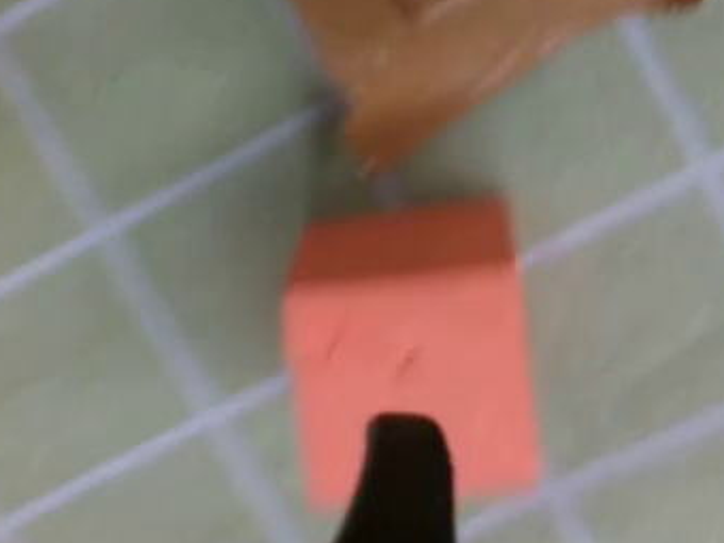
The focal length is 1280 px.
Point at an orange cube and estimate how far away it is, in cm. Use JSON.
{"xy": [403, 305], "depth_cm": 18.6}
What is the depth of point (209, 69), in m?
0.216
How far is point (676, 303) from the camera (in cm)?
21.9
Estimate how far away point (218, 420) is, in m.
0.230
